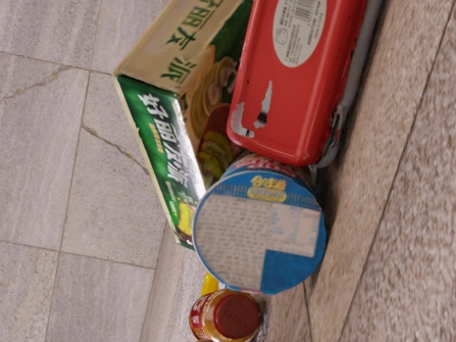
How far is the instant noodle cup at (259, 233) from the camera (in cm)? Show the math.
Opposite edges: (255, 154), (255, 293)
Physical size ≈ 10.7 cm
Size in pixels = 293 - 154 = 139 px
Focal length ≈ 940 px
Distance = focal length * physical size / size in pixels = 940 * 10.7 / 139 = 72.4 cm
